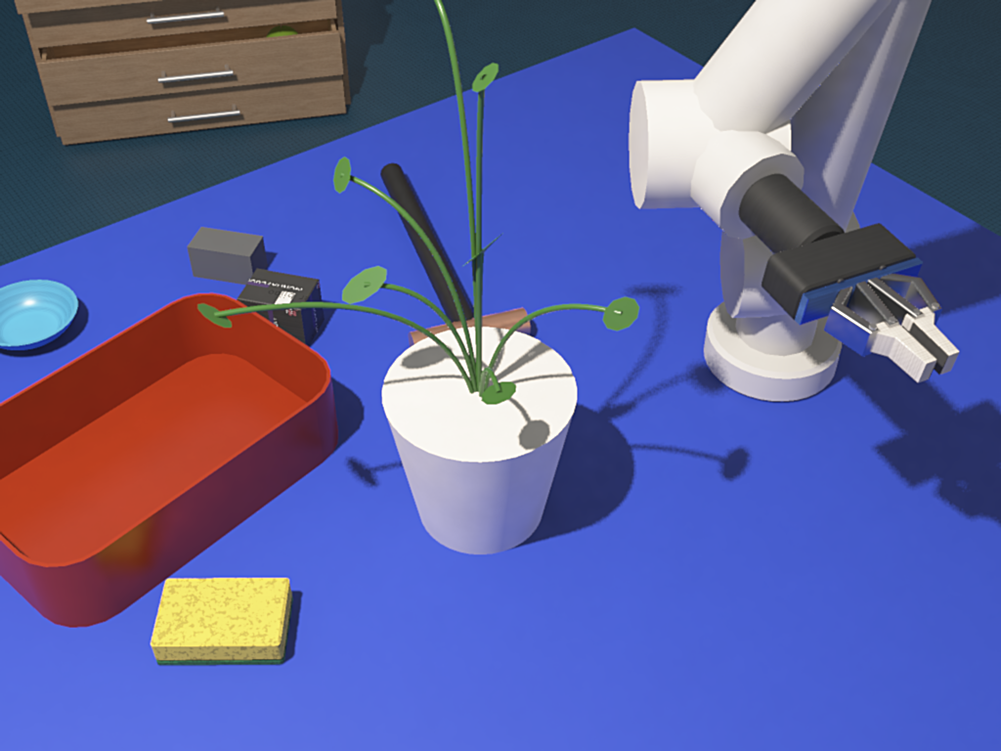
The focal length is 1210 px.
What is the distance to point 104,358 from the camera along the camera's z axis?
102.6 cm

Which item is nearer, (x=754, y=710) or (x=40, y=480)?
(x=754, y=710)

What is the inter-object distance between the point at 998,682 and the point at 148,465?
68.2 centimetres

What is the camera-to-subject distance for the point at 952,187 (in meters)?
2.46

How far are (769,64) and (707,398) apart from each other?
1.175ft

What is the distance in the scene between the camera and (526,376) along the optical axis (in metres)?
0.91

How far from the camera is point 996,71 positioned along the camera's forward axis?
9.192ft

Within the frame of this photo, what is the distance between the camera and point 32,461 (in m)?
1.02

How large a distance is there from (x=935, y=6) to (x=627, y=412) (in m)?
2.41

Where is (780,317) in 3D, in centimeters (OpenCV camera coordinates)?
(24.0, -5.0, 103.9)

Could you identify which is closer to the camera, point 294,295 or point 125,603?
point 125,603

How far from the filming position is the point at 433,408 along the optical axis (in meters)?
0.88

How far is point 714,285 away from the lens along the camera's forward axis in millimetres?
1196

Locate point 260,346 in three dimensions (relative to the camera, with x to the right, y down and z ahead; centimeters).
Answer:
(-21.3, -2.6, 107.3)

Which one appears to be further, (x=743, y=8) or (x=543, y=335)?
(x=743, y=8)

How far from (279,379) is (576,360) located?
0.886 feet

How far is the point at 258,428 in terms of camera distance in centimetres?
104.5
